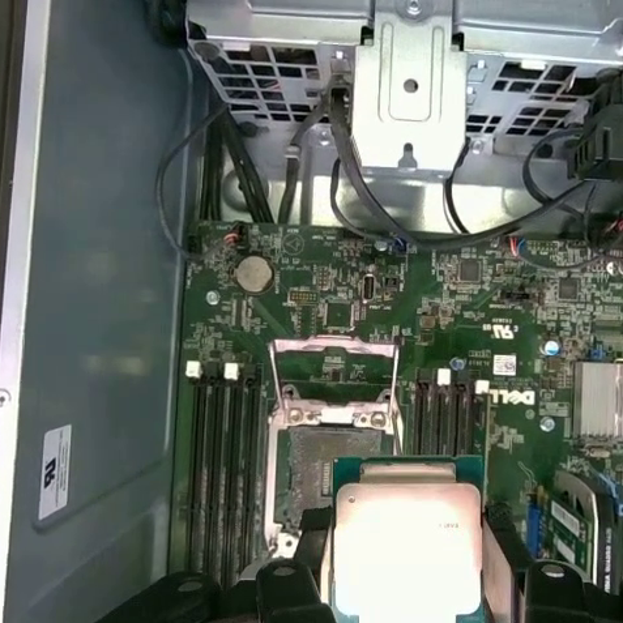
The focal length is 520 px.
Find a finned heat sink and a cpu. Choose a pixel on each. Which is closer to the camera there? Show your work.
Finned heat sink: at (614, 399), depth ≈ 28.8 cm
Cpu: at (404, 542), depth ≈ 14.9 cm
Comparison: 14.9 < 28.8
Answer: cpu
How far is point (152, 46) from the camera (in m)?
0.241
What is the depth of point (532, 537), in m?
0.289
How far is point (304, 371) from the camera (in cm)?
29.4
